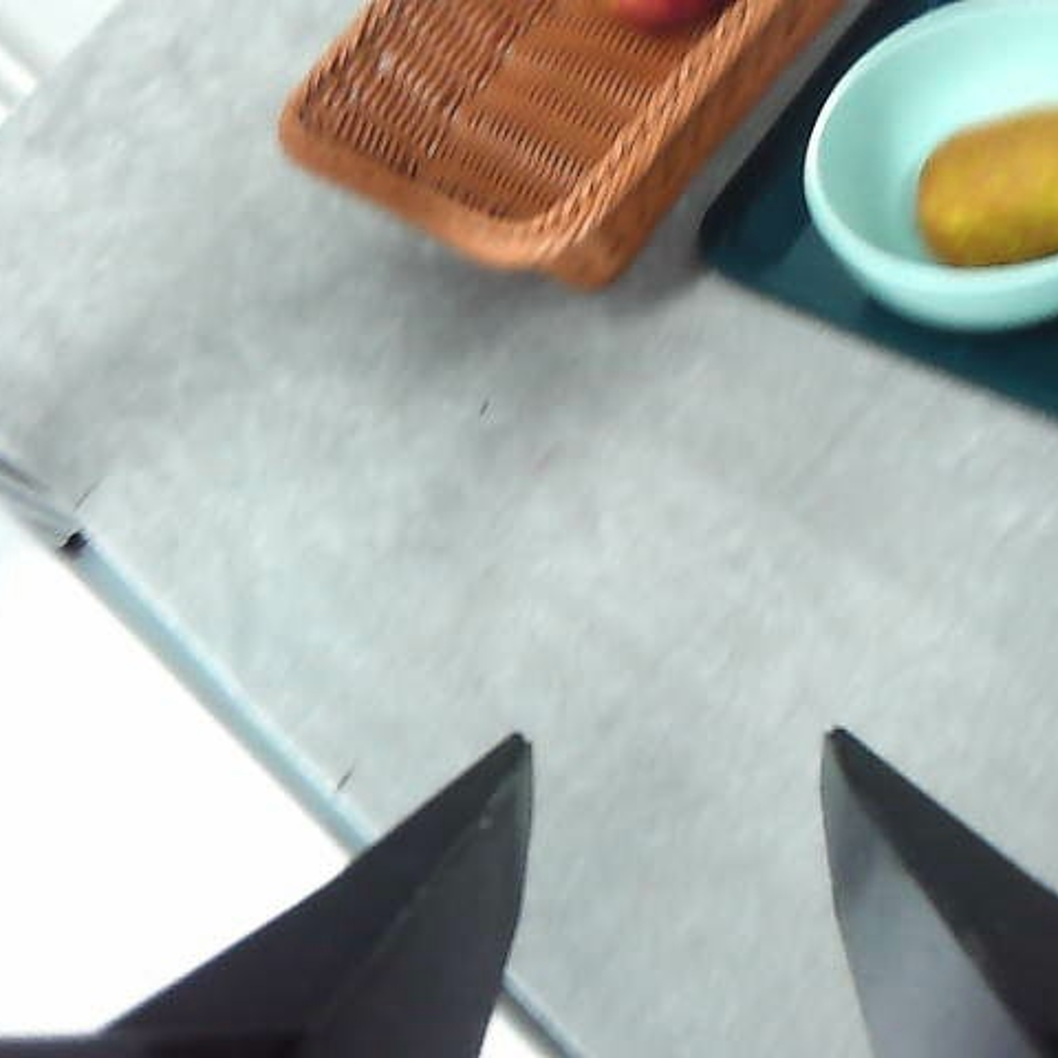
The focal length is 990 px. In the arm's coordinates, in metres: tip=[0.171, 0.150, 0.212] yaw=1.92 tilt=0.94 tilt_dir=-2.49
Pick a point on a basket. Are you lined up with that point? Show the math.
Basket: pixel (534, 131)
Where the gripper would land, going straight down: (922, 947)
Gap right in the image ≈ -0.133 m
Gap up in the image ≈ 0.351 m
Image right, in the arm's axes = (cos(yaw), sin(yaw)) = (cos(1.92), sin(1.92)) = (-0.342, 0.940)
Image up, in the arm's axes = (-sin(yaw), cos(yaw)) = (-0.940, -0.342)
Move = gap right × image right + gap up × image up = -0.133 × (-0.342, 0.940) + 0.351 × (-0.940, -0.342) = (-0.284, -0.245) m
New position = tip + move = (0.171, 0.150) + (-0.284, -0.245) = (-0.113, -0.095) m
Length of the move = √((-0.284)² + (-0.245)²) = 0.375 m
Lined up (within 0.02 m)? 0.375 ≥ 0.02, so no
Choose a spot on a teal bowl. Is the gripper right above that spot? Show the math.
Teal bowl: pixel (979, 60)
Where the gripper would land, going straight down: (922, 947)
Gap right in the image ≈ 0.060 m
Gap up in the image ≈ 0.282 m
Image right, in the arm's axes = (cos(yaw), sin(yaw)) = (cos(1.92), sin(1.92)) = (-0.342, 0.940)
Image up, in the arm's axes = (-sin(yaw), cos(yaw)) = (-0.940, -0.342)
Move = gap right × image right + gap up × image up = 0.060 × (-0.342, 0.940) + 0.282 × (-0.940, -0.342) = (-0.286, -0.040) m
New position = tip + move = (0.171, 0.150) + (-0.286, -0.040) = (-0.115, 0.110) m
Length of the move = √((-0.286)² + (-0.040)²) = 0.289 m
Lined up (within 0.02 m)? 0.289 ≥ 0.02, so no
